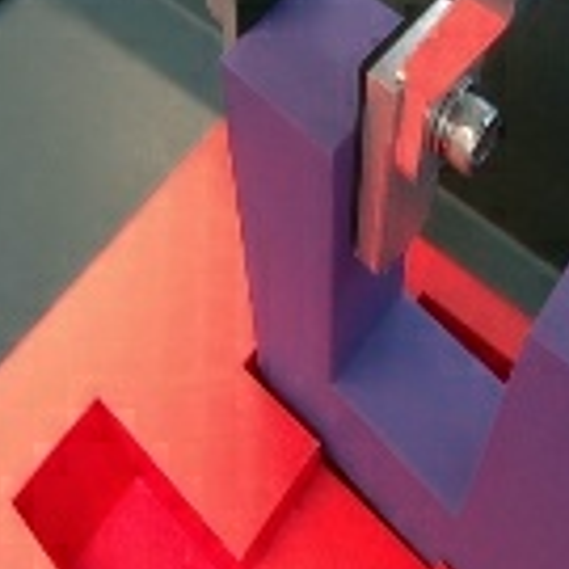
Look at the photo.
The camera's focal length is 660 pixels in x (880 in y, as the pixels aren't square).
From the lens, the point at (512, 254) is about 27.3 cm away.
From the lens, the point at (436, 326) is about 18.4 cm away.
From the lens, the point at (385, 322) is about 18.5 cm away.
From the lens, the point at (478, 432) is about 16.8 cm away.
